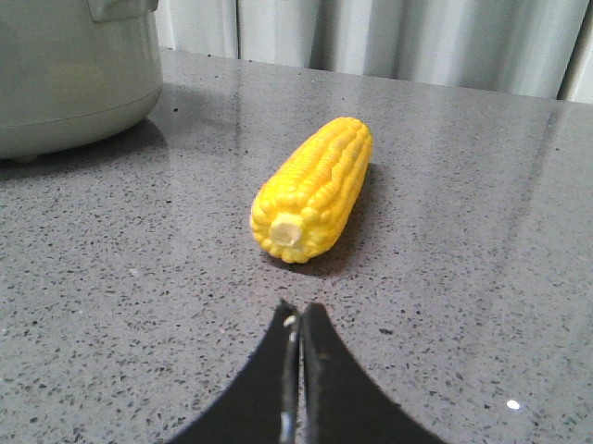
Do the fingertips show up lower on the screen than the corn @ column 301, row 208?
Yes.
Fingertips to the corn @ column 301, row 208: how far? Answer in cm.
10.8 cm.
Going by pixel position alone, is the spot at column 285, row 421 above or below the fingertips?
Below.
